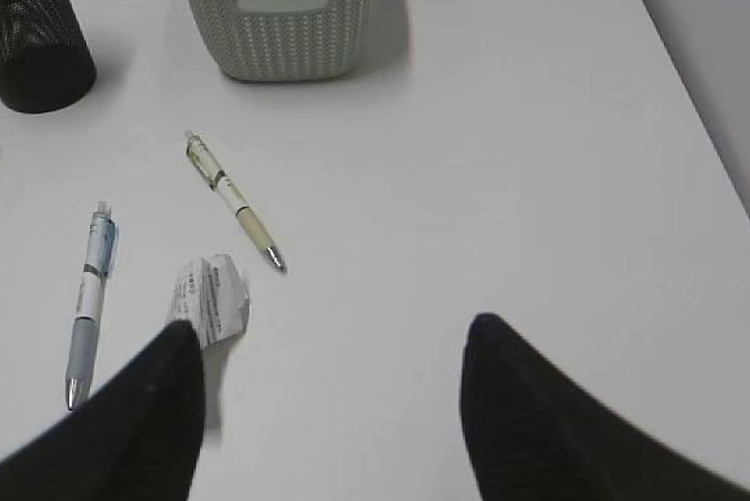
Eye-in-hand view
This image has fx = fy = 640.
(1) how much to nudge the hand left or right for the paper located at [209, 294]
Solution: Around 0.067 m to the left.
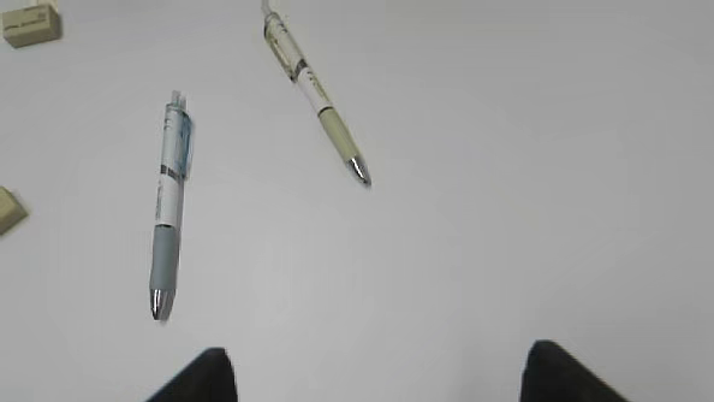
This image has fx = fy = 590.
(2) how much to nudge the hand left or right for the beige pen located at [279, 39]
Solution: Around 0.059 m to the left.
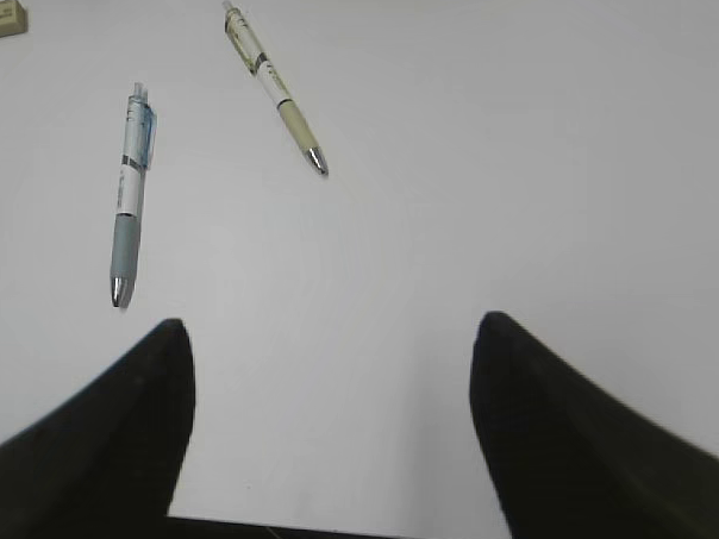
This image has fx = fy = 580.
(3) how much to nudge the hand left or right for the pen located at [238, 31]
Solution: Around 0.057 m to the left.
